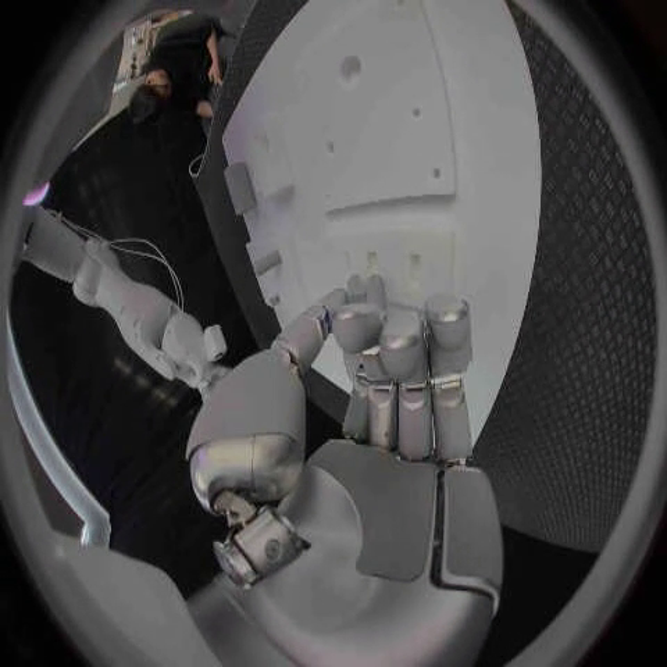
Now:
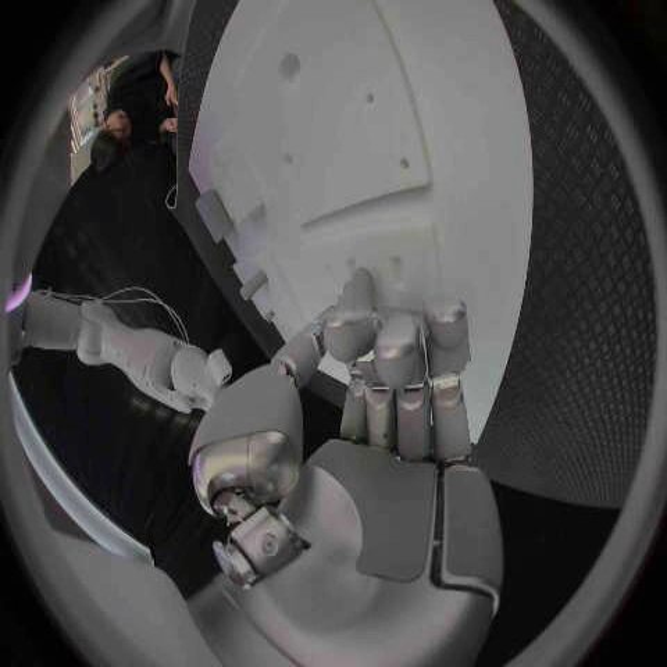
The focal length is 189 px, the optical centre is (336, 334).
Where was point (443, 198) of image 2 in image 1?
[464, 210]
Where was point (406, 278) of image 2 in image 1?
[421, 278]
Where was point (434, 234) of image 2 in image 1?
[452, 240]
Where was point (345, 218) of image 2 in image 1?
[372, 214]
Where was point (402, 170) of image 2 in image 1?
[433, 178]
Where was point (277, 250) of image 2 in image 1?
[296, 235]
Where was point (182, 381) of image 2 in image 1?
[172, 345]
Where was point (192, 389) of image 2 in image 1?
[182, 357]
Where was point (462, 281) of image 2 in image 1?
[471, 289]
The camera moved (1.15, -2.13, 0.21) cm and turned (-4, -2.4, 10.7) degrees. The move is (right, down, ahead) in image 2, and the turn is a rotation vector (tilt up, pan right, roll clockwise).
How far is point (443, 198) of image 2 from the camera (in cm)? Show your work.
In image 1: (464, 210)
Lens distortion: too large to triangulate
Estimated depth ≈ 7.5 cm
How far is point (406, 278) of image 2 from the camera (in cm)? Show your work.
In image 1: (421, 278)
Lens distortion: too large to triangulate
Estimated depth ≈ 11.2 cm
